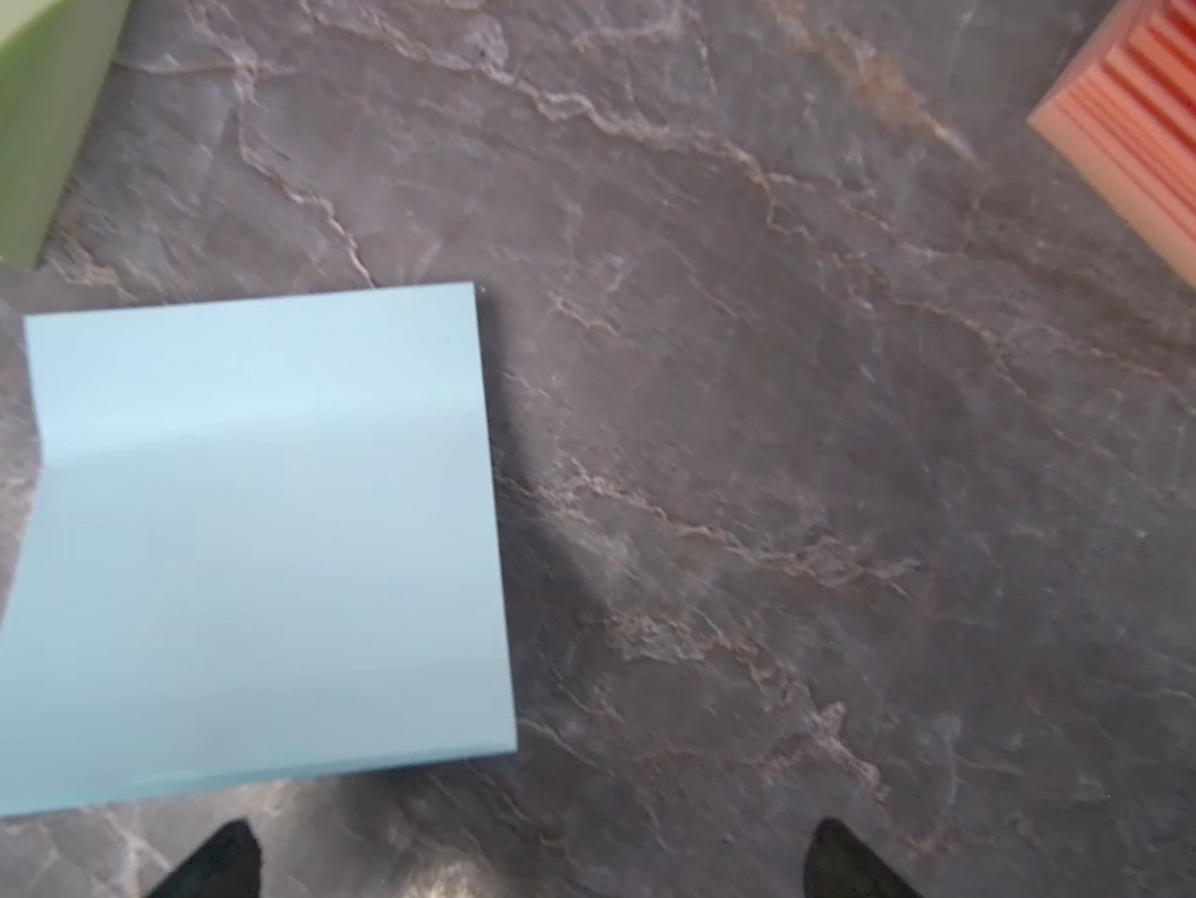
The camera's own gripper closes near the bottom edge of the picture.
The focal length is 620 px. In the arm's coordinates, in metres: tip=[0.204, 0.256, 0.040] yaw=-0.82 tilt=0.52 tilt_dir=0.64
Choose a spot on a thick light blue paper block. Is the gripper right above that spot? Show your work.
Thick light blue paper block: at (295, 463)
Where the gripper would land: (520, 791)
Gap right in the picture ≈ -0.042 m
Gap up in the picture ≈ 0.059 m
Picture right, in the arm's axes = (cos(yaw), sin(yaw)) = (cos(-0.82), sin(-0.82)) = (0.682, -0.731)
Picture up, in the arm's axes = (-sin(yaw), cos(yaw)) = (0.731, 0.682)
Move = gap right × picture right + gap up × picture up = -0.042 × (0.682, -0.731) + 0.059 × (0.731, 0.682) = (0.014, 0.071) m
New position = tip + move = (0.204, 0.256) + (0.014, 0.071) = (0.218, 0.327) m
Distance to move = √(0.014² + 0.071²) = 0.072 m
Lined up (within 0.02 m)? 0.072 ≥ 0.02, so no
